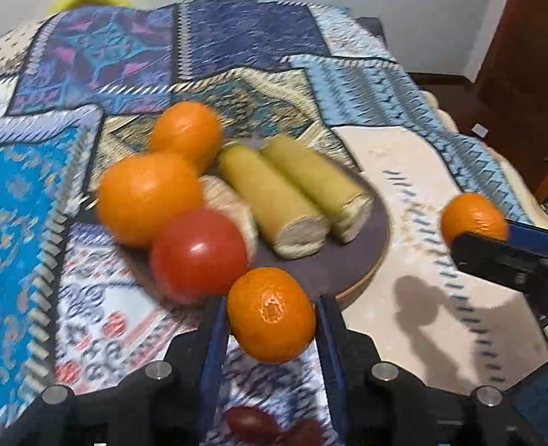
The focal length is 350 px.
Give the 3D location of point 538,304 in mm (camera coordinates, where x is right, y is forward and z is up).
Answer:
(96, 99, -30)

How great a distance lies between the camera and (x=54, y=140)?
268 millimetres

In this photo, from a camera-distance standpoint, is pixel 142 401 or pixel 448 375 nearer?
pixel 142 401

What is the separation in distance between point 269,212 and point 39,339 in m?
0.158

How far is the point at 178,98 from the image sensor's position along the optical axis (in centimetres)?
35.8

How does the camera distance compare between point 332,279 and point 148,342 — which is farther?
point 332,279

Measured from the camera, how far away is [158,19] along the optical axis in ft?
1.425

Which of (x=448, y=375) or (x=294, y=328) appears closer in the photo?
(x=294, y=328)

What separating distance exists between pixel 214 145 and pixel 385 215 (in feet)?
0.445

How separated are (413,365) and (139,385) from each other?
6.85 inches

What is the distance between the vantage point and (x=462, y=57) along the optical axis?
1.756m

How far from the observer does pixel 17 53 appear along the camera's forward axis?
1.024 ft

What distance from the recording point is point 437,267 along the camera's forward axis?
24.3 cm

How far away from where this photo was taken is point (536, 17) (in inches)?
48.84

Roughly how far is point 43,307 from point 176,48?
374 mm

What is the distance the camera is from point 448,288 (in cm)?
23.2

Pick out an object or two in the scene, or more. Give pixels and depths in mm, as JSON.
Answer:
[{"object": "mandarin", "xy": [272, 314], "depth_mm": 105}]

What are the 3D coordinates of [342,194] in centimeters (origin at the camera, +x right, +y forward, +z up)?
(4.5, 22.7, 1.8)
